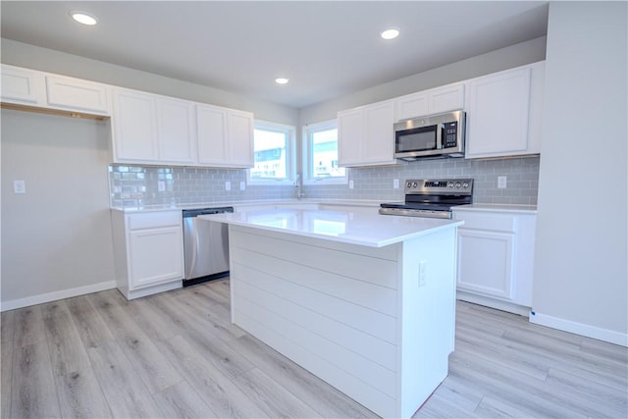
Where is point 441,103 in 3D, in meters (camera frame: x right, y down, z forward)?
(1.30, -1.09, 3.03)

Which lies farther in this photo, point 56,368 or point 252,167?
point 252,167

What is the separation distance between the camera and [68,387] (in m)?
1.68

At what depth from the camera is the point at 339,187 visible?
15.1 ft

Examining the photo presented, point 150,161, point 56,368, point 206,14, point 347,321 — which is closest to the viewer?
point 347,321

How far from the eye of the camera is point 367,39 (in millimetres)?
2678

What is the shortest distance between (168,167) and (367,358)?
10.5ft

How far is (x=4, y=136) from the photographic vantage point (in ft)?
8.63

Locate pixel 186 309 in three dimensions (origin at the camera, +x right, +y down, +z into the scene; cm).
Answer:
(-117, 92, 273)

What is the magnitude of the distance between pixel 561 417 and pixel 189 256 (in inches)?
127

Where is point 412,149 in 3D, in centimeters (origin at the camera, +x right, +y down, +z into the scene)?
(108, -66, 324)

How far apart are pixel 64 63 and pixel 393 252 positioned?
3.59 meters

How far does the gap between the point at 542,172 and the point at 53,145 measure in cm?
436

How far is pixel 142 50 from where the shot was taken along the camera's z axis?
283 cm

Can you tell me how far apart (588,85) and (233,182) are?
380cm

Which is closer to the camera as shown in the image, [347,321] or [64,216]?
[347,321]

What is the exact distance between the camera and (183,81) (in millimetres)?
3686

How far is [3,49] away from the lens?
8.50 feet

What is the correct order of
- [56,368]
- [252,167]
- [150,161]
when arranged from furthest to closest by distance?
1. [252,167]
2. [150,161]
3. [56,368]

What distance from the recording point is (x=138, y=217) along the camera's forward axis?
293 centimetres

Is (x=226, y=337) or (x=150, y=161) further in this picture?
(x=150, y=161)

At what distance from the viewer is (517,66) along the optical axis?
2846 mm

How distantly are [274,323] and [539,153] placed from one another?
2591 millimetres
